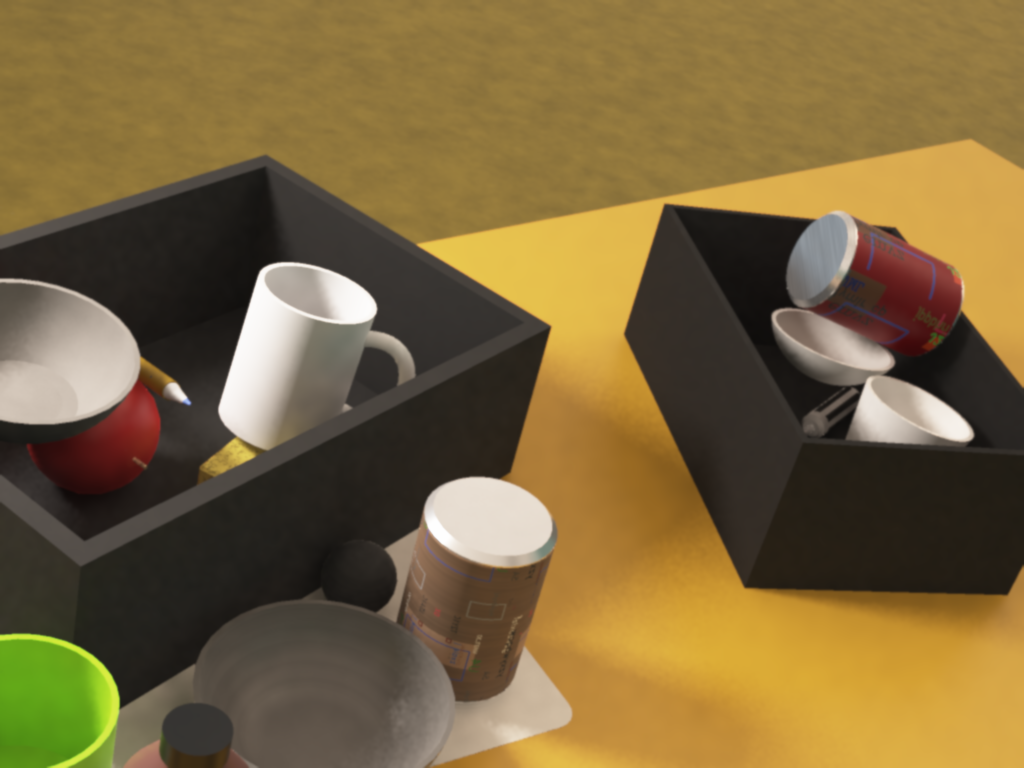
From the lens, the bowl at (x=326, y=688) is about 878 millimetres away.
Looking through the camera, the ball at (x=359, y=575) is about 910 millimetres away.
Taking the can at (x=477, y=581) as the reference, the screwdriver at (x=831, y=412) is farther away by 364 millimetres.
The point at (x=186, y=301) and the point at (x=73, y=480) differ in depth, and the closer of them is the point at (x=73, y=480).
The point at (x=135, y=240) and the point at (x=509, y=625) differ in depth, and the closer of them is the point at (x=509, y=625).
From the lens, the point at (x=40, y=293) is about 932 millimetres away.
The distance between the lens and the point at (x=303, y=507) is 887 millimetres.
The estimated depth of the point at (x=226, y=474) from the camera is 827 millimetres.
